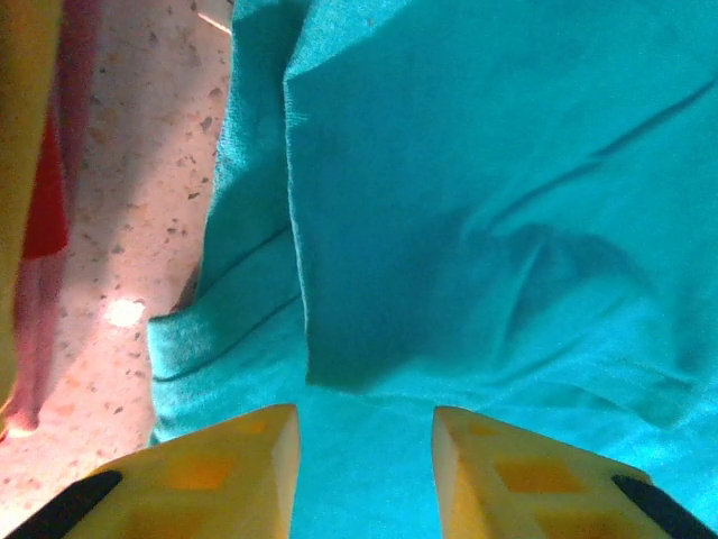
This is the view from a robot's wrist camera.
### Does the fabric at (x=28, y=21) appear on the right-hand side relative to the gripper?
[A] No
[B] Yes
[A]

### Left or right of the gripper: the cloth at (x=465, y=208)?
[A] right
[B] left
[A]

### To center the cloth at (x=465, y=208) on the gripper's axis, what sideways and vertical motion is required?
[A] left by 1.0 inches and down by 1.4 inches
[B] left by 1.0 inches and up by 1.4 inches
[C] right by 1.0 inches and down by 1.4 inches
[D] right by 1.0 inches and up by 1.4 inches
[D]

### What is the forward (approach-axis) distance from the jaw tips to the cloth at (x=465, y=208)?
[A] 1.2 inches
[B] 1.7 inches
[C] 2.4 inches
[B]

